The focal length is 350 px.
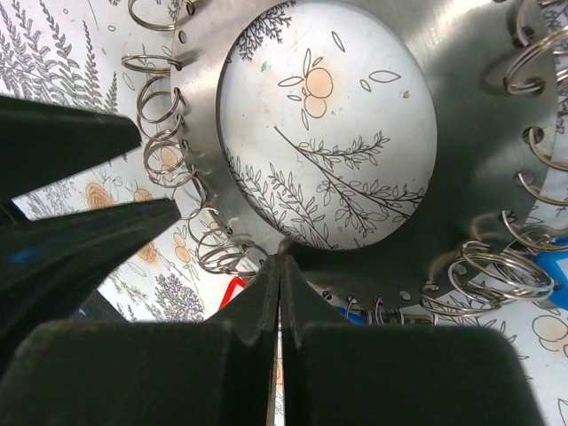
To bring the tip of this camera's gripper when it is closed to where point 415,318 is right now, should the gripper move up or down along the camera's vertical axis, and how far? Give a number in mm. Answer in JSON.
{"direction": "down", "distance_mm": 19}

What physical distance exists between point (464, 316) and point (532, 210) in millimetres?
43

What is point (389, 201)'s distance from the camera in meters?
0.118

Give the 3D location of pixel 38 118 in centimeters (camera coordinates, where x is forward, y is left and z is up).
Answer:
(9.1, 6.5, 2.6)

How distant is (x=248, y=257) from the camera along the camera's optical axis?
0.172 metres

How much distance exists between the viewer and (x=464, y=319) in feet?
0.395

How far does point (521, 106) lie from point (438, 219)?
0.038 metres

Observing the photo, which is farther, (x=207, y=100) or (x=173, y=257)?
(x=173, y=257)

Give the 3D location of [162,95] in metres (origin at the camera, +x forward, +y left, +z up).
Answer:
(0.160, 0.056, 0.056)

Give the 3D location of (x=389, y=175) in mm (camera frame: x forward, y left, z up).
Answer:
(115, -34, 14)

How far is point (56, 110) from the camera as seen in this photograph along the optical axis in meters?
0.096

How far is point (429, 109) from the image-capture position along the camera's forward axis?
0.326ft

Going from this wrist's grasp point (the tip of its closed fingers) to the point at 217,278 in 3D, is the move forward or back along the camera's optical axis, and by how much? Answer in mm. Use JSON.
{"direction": "forward", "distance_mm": 48}

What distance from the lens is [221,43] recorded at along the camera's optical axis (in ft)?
0.426

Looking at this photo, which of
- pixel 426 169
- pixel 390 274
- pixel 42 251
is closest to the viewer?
pixel 42 251

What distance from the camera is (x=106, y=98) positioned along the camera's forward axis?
18.7 cm

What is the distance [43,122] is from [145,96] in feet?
0.268

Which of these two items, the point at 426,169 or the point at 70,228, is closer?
the point at 70,228

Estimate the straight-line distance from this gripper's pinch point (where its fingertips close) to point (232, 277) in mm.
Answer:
49

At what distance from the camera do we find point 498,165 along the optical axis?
0.094 meters

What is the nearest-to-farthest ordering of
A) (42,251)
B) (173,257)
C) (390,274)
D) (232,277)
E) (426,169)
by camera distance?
(42,251), (426,169), (390,274), (232,277), (173,257)

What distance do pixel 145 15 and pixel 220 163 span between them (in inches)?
2.74

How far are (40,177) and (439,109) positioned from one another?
122 mm

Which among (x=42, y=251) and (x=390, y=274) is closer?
(x=42, y=251)

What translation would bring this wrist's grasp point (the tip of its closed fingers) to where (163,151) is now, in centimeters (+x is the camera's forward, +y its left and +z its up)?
(2.8, 6.0, 5.3)

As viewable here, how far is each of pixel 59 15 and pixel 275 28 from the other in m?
0.138

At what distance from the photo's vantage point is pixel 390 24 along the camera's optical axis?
0.314 ft
